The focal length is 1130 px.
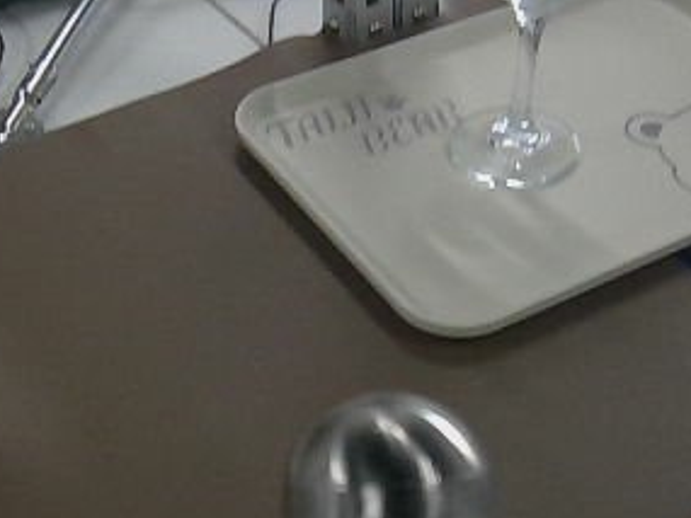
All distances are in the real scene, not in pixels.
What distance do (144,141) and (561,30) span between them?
26.6 cm

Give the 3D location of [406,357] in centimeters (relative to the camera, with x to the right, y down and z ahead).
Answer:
(2.7, 4.5, 51.0)

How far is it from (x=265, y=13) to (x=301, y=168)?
0.364m

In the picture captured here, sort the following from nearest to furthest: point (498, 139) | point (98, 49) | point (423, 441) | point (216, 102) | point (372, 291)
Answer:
1. point (423, 441)
2. point (372, 291)
3. point (498, 139)
4. point (216, 102)
5. point (98, 49)

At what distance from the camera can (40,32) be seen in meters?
0.914

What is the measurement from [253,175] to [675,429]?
0.258 metres

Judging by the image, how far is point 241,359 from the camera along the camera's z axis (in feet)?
1.669

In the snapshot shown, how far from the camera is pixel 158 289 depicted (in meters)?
0.543

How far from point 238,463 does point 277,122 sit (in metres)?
0.239

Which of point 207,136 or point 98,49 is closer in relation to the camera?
point 207,136

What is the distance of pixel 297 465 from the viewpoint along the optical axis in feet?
0.365

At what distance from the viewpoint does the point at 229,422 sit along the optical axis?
1.576ft

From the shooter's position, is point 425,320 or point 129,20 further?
point 129,20

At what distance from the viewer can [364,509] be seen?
0.103m

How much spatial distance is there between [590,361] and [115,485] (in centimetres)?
21.6

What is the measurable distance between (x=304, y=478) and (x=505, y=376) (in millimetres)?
401

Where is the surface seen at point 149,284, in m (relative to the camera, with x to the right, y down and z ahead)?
(-0.095, 0.012, 0.546)

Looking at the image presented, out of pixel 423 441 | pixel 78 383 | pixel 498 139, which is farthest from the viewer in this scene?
pixel 498 139

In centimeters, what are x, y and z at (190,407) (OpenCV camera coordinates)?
(-6.8, 6.5, 48.7)

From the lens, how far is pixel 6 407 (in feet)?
1.599

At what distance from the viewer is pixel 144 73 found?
0.874 m

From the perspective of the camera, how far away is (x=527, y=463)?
464 mm
